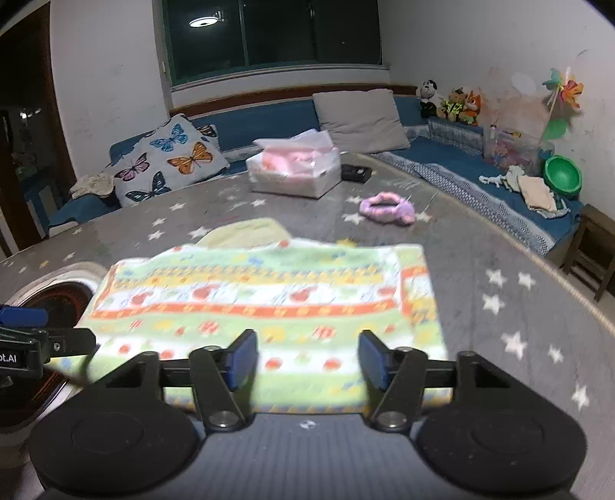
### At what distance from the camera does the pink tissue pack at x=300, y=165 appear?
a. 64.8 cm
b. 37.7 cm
b

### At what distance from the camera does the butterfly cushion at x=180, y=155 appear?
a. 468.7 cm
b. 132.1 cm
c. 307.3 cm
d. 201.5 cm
b

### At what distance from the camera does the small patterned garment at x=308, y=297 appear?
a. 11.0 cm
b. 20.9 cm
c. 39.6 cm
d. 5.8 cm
b

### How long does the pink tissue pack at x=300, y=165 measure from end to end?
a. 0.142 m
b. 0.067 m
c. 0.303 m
a

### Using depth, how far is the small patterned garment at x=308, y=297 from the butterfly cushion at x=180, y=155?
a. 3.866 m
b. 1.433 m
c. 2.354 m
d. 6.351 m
b

